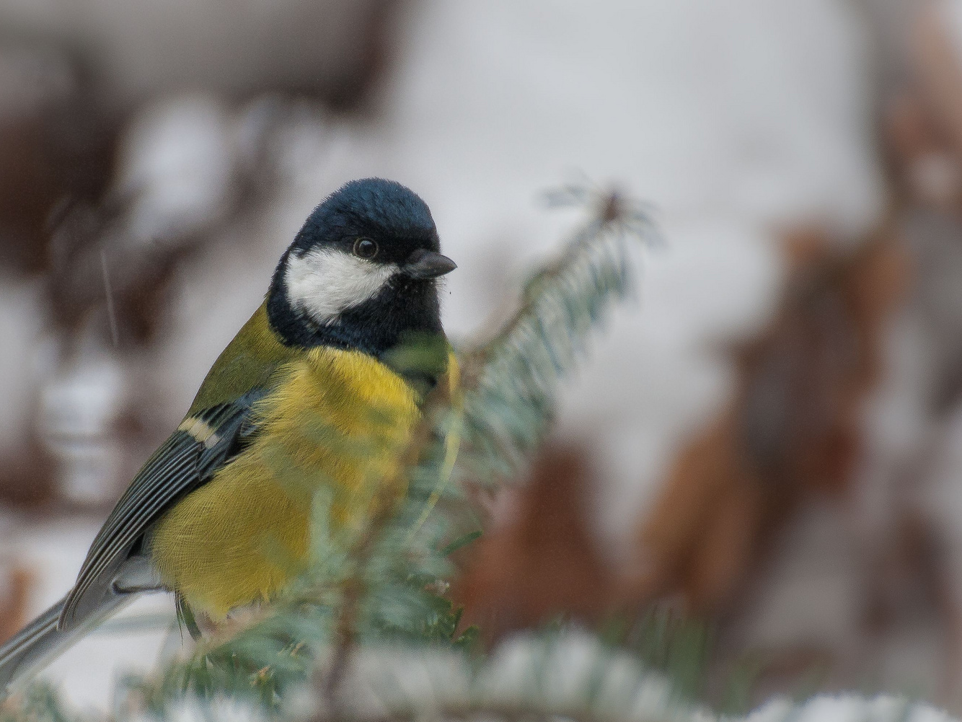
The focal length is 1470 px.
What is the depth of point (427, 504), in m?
0.167
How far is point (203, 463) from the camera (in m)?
0.289
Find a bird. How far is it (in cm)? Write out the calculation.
Position in the image: (270, 428)
Edges: (6, 694), (434, 224)
Size in pixels = √((434 - 6)² + (694 - 224)²) = 636 px
True size ≈ 12.2 cm
Distance = focal length × true size / size in pixels = 1470 × 12.2 / 636 = 28.2 cm
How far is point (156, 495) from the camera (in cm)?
29.5
